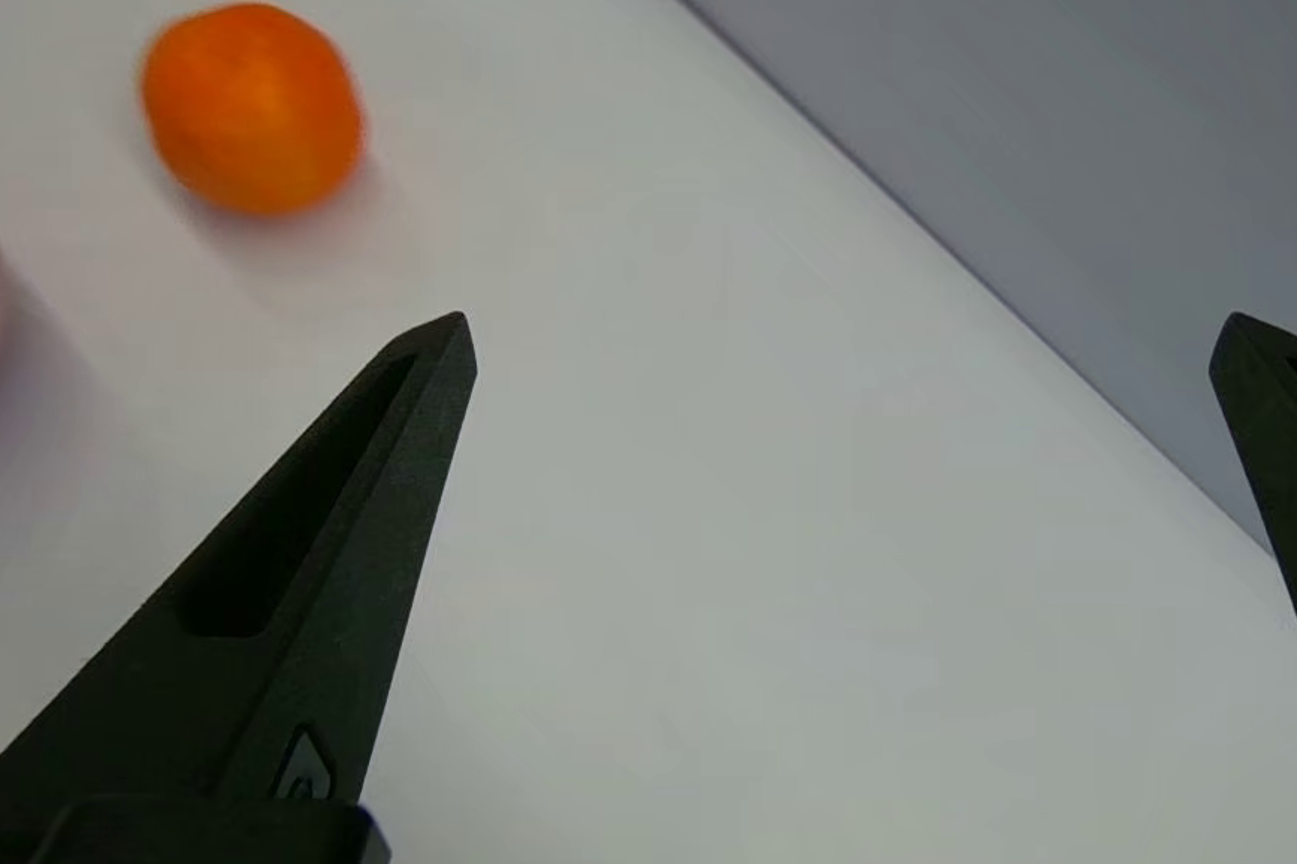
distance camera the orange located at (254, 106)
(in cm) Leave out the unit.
34.7

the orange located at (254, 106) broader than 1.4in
yep

